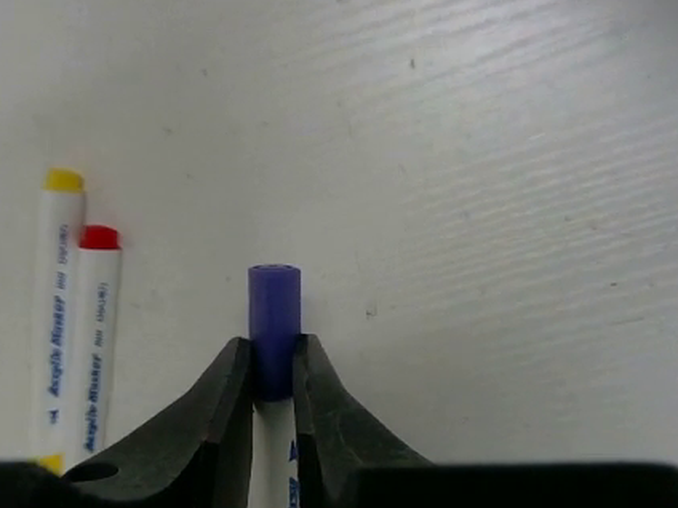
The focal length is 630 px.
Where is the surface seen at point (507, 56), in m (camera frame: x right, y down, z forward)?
(0.046, -0.054, 0.178)

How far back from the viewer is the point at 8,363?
0.674 feet

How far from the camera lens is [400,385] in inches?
7.41

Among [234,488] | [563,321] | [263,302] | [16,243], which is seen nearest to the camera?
[234,488]

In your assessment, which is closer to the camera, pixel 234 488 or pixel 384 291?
pixel 234 488

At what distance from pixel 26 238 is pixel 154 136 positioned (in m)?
0.056

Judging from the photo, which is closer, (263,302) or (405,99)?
(263,302)

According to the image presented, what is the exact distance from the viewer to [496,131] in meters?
0.180

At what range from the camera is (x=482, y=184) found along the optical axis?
0.595ft

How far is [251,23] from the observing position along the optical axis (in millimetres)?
187

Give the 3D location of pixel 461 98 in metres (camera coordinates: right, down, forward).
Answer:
(0.034, -0.044, 0.181)

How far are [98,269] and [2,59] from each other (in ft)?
0.249

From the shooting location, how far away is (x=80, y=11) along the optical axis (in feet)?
0.636

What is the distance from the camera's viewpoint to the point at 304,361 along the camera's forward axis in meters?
0.124

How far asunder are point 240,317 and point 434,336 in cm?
5.8

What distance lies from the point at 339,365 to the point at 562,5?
0.118 meters

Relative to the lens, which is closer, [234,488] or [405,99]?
[234,488]

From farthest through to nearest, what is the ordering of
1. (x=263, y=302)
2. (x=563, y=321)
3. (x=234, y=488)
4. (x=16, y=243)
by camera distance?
(x=16, y=243) > (x=563, y=321) > (x=263, y=302) > (x=234, y=488)

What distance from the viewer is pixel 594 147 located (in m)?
0.177

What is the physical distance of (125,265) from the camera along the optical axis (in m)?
0.197

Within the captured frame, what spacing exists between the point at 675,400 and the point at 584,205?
0.060 m

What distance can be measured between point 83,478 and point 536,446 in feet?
0.479

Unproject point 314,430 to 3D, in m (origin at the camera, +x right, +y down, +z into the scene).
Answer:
(-0.004, 0.025, 0.089)
